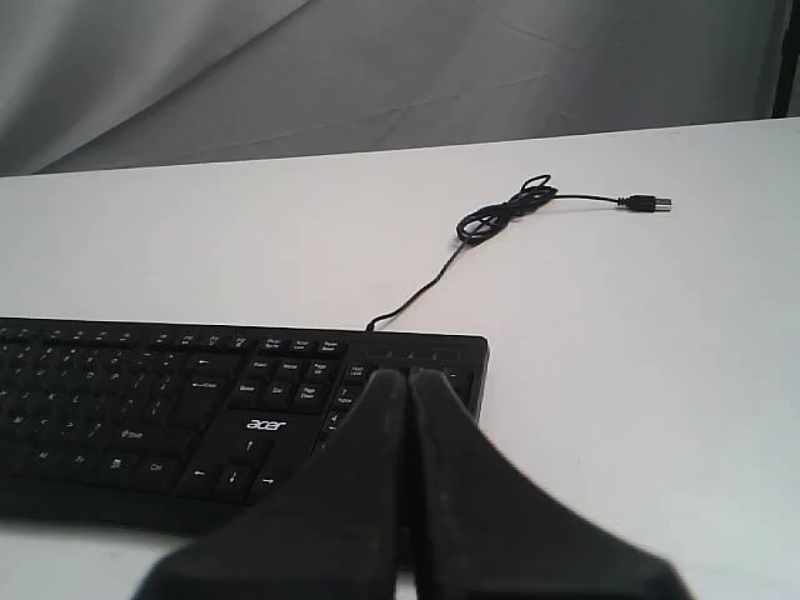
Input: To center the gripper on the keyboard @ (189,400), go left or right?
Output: Left.
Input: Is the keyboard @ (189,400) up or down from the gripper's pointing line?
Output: Down.
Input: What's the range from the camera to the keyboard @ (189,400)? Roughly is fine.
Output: 369 millimetres.
